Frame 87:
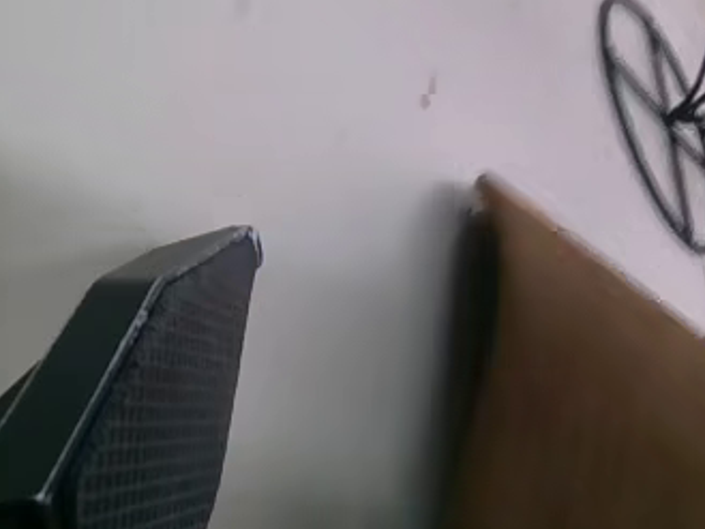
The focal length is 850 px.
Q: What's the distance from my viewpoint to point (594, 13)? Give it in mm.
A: approx. 316 millimetres
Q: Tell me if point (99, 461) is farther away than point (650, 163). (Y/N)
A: N
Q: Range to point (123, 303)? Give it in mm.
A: approx. 75 millimetres
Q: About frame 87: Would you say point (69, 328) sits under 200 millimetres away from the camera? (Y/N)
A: Y
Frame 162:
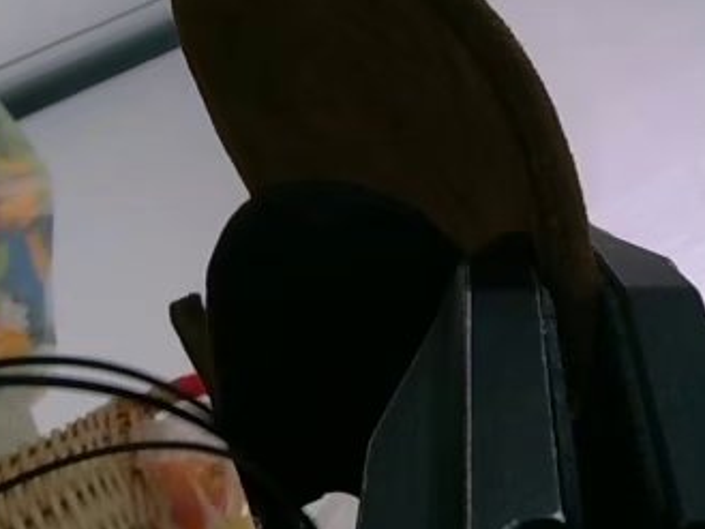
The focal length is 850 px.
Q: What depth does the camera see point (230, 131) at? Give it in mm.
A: approx. 146 millimetres
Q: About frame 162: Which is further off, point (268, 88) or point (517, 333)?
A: point (268, 88)
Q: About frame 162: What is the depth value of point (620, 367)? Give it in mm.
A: approx. 69 millimetres
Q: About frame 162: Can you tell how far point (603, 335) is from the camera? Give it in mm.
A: approx. 74 millimetres
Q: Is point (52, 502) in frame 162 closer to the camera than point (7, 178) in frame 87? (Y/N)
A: N
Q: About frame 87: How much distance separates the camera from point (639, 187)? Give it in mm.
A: approx. 301 millimetres
